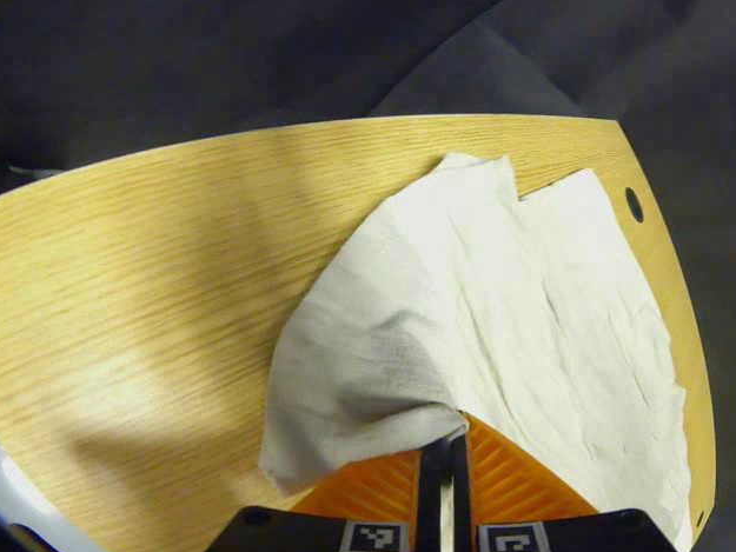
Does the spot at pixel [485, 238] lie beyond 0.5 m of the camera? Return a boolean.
false
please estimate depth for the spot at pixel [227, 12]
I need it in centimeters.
36.3 cm
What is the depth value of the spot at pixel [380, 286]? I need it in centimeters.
18.0 cm
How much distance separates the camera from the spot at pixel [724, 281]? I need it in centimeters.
45.0 cm
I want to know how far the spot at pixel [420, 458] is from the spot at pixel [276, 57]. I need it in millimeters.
608 mm
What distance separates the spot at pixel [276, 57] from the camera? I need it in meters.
0.483 m
